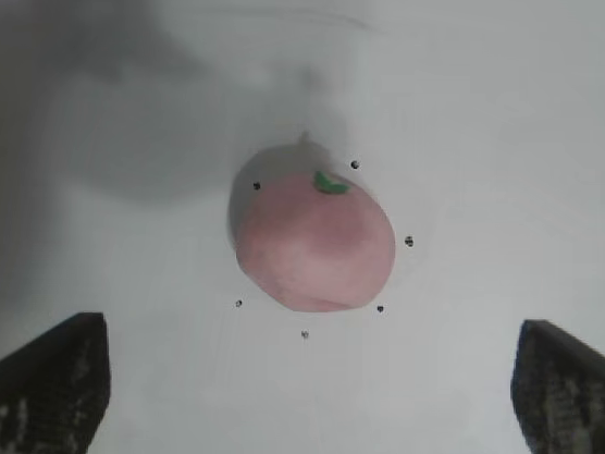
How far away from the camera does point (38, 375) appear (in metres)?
0.093

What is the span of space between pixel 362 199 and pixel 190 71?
0.332 ft

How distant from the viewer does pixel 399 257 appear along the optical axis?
0.261 m

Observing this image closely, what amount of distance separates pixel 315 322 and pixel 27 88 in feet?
0.573

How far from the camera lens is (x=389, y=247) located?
0.807 ft

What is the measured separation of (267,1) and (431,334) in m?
0.173

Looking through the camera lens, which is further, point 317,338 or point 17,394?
point 317,338

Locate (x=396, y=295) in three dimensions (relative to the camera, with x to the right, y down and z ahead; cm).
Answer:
(4.4, 3.2, 26.2)

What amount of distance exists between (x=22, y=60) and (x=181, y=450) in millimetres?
199

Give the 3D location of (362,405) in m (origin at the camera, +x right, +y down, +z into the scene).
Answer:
(0.028, 0.084, 0.265)

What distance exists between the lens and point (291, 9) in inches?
10.17

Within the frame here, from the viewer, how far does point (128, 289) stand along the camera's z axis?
0.268 metres

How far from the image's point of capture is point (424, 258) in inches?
10.25

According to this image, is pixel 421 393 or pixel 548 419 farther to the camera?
pixel 421 393

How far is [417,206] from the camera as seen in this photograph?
259 millimetres

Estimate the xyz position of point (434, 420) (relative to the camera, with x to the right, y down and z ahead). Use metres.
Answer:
(0.062, 0.091, 0.264)

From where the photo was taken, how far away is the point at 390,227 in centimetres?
25.6

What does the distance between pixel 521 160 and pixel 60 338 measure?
21.6cm

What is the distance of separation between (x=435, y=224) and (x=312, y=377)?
0.302ft

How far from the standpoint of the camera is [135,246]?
0.876ft
